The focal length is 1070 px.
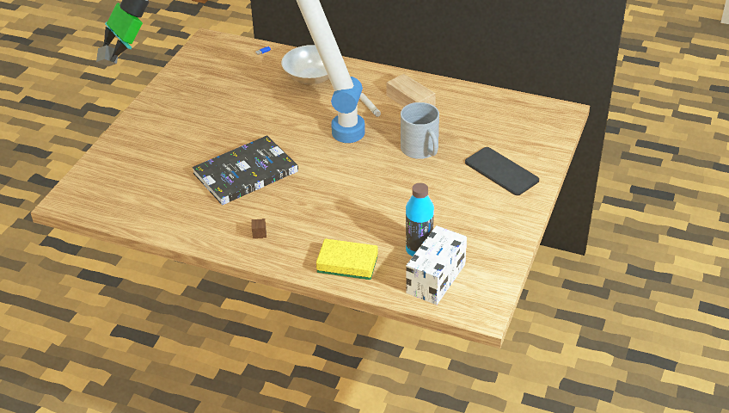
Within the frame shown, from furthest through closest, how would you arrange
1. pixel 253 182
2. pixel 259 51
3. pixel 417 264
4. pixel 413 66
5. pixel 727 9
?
pixel 727 9 → pixel 413 66 → pixel 259 51 → pixel 253 182 → pixel 417 264

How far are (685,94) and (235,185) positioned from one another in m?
2.075

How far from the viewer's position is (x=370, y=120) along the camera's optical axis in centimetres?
240.6

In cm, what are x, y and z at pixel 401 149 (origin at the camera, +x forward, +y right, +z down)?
(231.8, 8.1, -12.4)

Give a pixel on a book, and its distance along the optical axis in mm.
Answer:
[244,169], 2258 mm

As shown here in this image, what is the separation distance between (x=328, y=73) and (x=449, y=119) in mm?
319

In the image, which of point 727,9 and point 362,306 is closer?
point 362,306

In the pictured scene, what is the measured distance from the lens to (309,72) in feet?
8.354

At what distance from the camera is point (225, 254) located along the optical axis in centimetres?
209.2

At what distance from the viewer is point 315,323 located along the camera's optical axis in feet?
9.694

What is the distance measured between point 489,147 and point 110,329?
1.257 meters

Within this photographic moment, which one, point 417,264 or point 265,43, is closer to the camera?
point 417,264

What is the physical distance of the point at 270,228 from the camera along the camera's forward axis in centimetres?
214.5

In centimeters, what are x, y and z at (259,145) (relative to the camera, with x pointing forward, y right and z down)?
(231.8, -22.9, -13.2)

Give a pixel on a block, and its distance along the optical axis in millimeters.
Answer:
(408, 91), 2419 millimeters

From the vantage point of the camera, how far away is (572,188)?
2.993 metres

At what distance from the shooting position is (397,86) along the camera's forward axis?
2435 millimetres

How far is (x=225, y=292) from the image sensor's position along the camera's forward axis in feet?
10.008

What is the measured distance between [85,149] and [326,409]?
1370 millimetres
